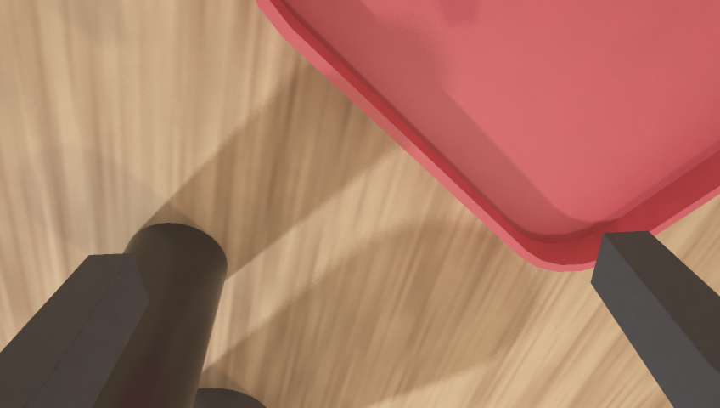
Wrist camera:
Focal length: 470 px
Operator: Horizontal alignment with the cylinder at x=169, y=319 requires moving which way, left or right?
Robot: left
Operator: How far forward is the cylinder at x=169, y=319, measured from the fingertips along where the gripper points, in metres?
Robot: 0.030 m
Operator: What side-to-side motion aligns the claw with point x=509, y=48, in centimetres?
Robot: 4.2 cm to the right
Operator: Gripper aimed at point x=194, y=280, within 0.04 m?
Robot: no
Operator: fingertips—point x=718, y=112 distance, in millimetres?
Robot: 135 mm
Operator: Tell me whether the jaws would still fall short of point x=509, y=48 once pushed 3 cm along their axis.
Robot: yes
